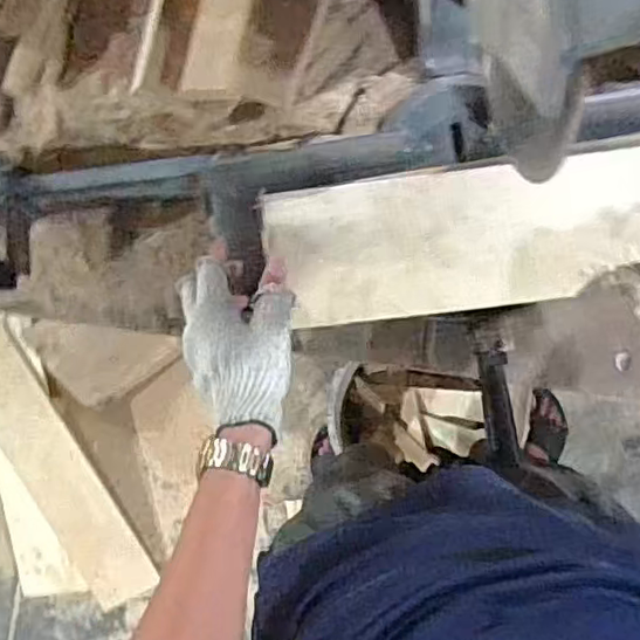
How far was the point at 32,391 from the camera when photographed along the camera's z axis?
4.439ft

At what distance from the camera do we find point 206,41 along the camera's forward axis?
1.772 feet

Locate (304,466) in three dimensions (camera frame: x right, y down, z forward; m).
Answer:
(-0.031, 0.295, 1.399)

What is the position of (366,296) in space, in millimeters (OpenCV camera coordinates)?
(40, -20, 589)

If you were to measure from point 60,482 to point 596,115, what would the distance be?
1.22 meters

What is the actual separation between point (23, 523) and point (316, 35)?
3.936ft

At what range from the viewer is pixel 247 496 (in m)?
0.48

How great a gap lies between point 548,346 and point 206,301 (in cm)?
32.3

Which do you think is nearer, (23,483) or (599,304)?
(599,304)

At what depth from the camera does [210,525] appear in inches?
18.58

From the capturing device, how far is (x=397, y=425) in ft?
3.78

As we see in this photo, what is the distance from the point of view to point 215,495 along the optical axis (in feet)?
1.57

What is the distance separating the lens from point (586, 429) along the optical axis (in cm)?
133.8

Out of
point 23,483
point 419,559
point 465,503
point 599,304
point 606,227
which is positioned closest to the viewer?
point 419,559

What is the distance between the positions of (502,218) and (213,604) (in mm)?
371

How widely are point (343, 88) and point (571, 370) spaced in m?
0.33

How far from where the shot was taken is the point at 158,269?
2.246 ft

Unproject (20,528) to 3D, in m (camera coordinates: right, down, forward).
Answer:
(-0.609, 0.424, 1.414)

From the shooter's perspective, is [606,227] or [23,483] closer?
[606,227]

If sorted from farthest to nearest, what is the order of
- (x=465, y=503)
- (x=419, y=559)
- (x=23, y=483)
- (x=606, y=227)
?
1. (x=23, y=483)
2. (x=606, y=227)
3. (x=465, y=503)
4. (x=419, y=559)

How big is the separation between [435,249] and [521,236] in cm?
7.2

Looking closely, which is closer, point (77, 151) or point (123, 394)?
point (77, 151)

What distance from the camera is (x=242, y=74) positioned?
21.76 inches
